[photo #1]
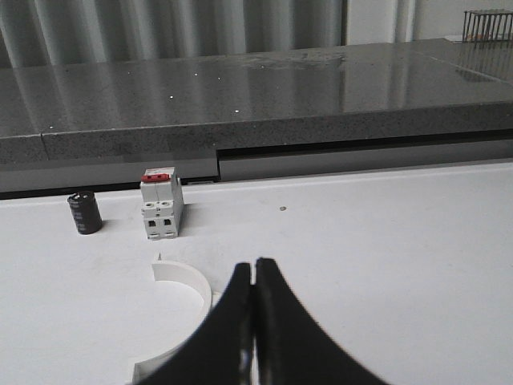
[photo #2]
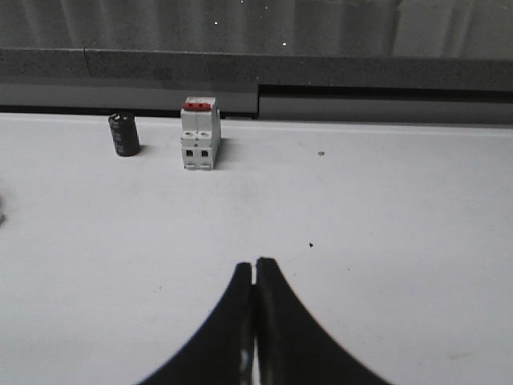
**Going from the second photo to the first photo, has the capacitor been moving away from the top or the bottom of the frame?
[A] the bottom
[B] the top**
B

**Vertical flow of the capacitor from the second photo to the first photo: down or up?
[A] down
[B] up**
A

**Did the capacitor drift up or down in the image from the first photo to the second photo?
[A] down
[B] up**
B

